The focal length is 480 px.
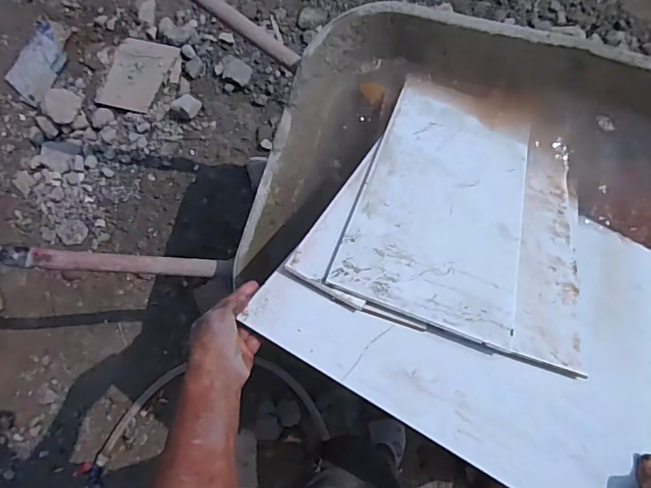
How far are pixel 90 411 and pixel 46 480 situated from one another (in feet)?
0.818

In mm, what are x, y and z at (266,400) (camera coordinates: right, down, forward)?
(-154, 412, 1255)

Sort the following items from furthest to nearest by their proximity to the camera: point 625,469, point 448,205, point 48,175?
point 48,175, point 448,205, point 625,469

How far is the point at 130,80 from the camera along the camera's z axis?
136.8 centimetres

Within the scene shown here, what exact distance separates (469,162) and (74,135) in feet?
3.855

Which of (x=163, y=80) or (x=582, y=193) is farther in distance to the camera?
(x=163, y=80)

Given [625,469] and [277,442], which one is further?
[277,442]

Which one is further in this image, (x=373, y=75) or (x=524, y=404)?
(x=373, y=75)

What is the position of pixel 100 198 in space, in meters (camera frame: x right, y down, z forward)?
(-0.634, -0.127, 1.340)

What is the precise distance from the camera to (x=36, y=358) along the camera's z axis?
4.472 ft

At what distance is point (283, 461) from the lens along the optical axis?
1.237m

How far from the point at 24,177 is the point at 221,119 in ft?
2.045

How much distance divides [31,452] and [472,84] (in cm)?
147.6

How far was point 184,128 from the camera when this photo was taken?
1.326 m

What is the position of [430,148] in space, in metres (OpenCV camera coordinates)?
(0.167, -0.152, 0.758)

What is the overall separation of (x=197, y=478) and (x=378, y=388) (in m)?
0.211

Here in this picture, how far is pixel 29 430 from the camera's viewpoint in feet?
4.358

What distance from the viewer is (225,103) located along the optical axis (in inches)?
52.70

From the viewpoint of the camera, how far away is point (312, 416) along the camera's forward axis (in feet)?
4.079

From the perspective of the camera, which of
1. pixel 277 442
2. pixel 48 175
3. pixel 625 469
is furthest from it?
pixel 48 175

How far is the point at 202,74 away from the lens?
4.452ft

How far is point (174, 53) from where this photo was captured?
1375 mm

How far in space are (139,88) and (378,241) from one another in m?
1.058
